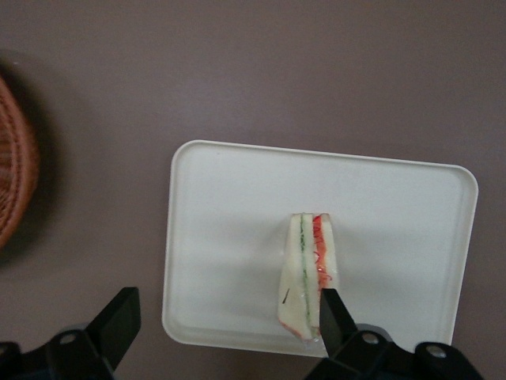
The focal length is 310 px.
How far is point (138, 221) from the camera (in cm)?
39.6
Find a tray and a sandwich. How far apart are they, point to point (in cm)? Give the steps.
Tray: pixel (238, 237), depth ≈ 39.4 cm
Sandwich: pixel (310, 273), depth ≈ 35.1 cm
Gap in the image plane ≈ 9.2 cm
Depth gap = 39.4 - 35.1 = 4.3 cm
Distance = √(gap in the image plane² + depth gap²) = √(9.2² + 4.3²) = 10.2 cm
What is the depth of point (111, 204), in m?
0.394
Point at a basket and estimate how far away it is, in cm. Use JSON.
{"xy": [15, 158], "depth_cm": 33.0}
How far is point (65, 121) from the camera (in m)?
0.384
